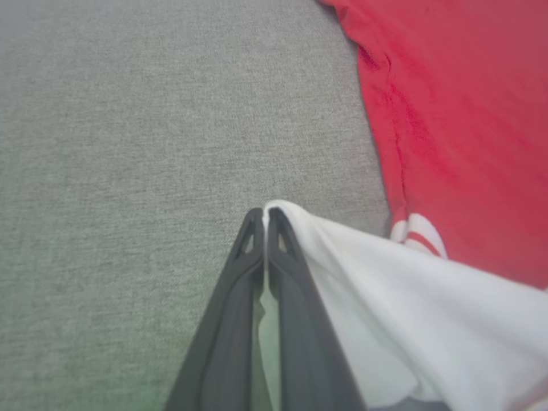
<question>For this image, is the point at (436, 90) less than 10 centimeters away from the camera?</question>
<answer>no</answer>
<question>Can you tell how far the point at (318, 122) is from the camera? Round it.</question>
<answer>16 centimeters</answer>
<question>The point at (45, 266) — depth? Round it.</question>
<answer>11 centimeters</answer>
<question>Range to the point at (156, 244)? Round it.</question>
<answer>12 centimeters</answer>
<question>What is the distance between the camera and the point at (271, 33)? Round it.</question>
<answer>20 centimeters</answer>
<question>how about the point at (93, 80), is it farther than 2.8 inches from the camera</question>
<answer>yes</answer>
